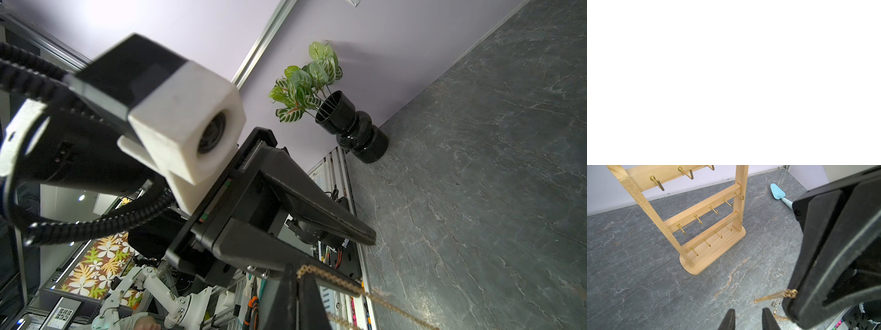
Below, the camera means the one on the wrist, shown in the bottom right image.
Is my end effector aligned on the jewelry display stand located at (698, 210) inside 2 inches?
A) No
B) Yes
A)
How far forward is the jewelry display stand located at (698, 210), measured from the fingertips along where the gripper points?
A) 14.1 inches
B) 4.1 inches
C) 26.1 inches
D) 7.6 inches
D)
